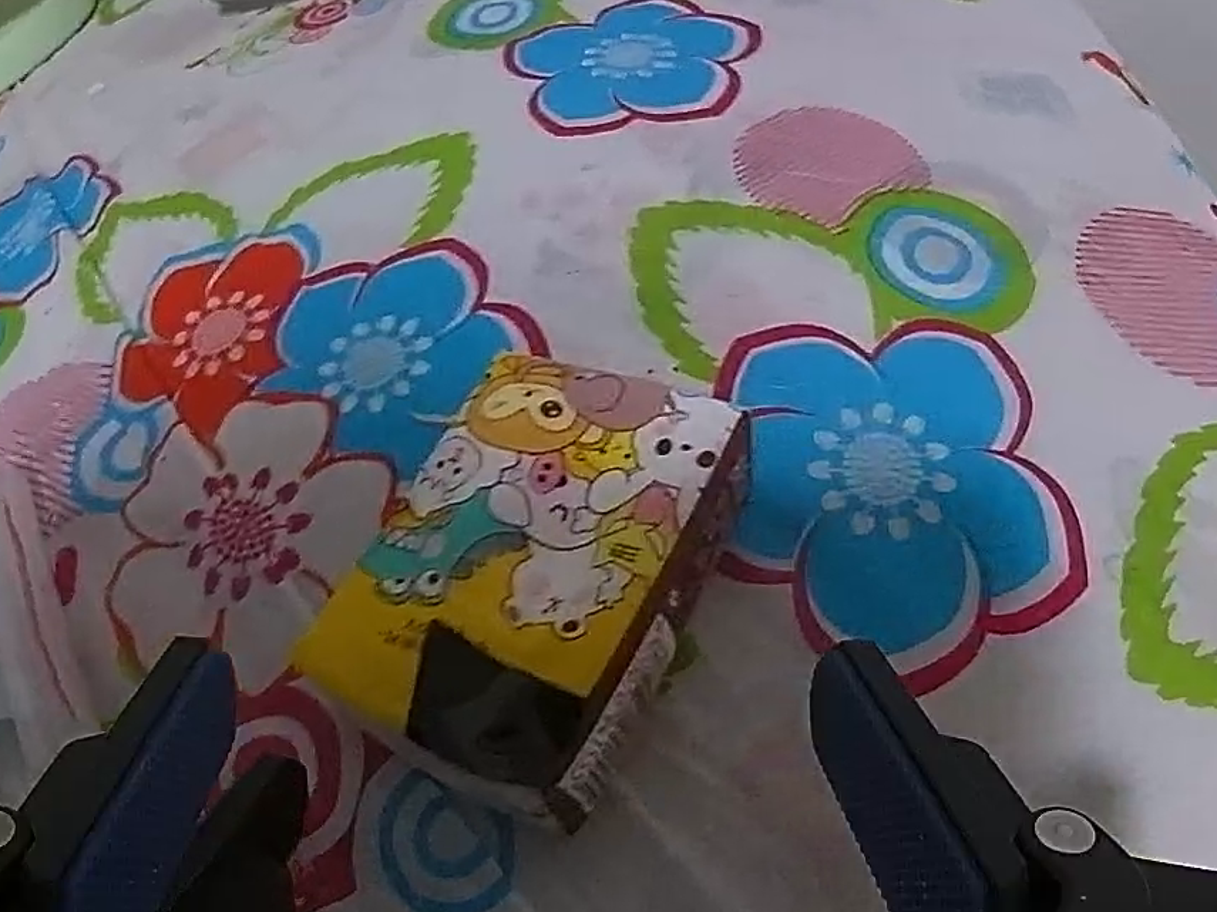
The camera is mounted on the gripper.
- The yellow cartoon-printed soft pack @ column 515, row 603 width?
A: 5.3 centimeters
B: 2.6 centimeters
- A
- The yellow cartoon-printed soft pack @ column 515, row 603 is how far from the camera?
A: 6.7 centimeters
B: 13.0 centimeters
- B
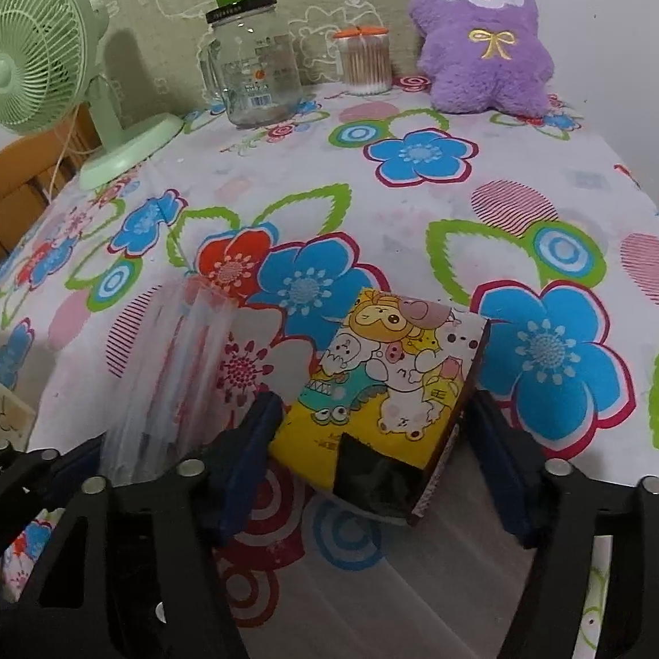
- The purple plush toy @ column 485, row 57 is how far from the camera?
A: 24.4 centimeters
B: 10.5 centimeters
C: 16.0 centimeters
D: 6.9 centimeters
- A
